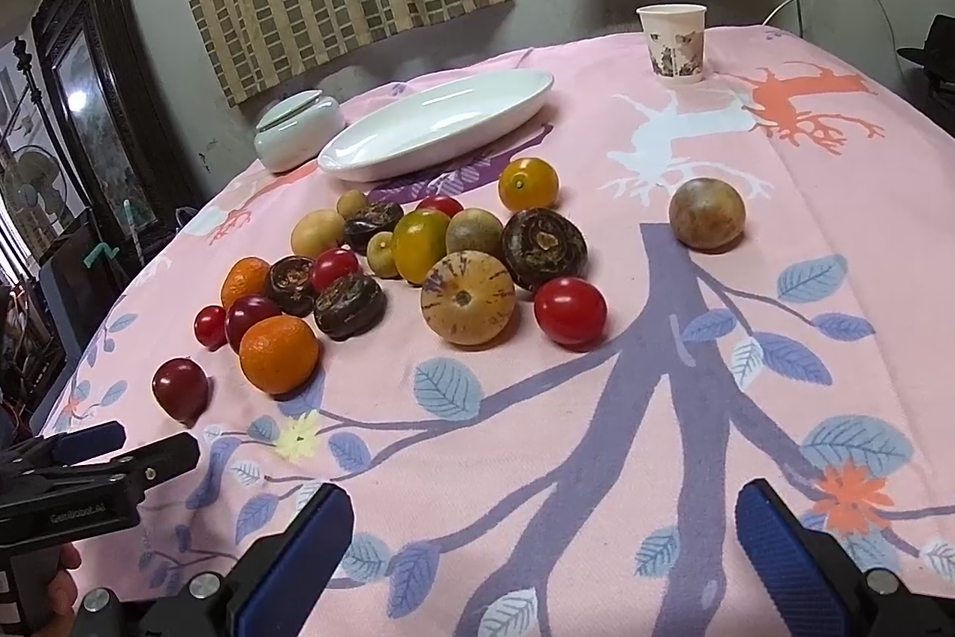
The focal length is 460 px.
depth from camera for the brown round fruit at x=708, y=214
A. 4.6 cm B. 20.7 cm C. 9.7 cm
Answer: B
How far is the paper cup at x=674, y=27 from the small bright red tomato-like fruit at x=570, y=309?
A. 76.4 cm B. 160.2 cm C. 36.4 cm
Answer: C
need width of the small bright red tomato-like fruit at x=570, y=309
A. 3.0 cm B. 0.9 cm C. 1.6 cm
Answer: A
Estimate the camera's range to the paper cup at x=674, y=27.
A. 35.6 cm B. 63.6 cm
Answer: A
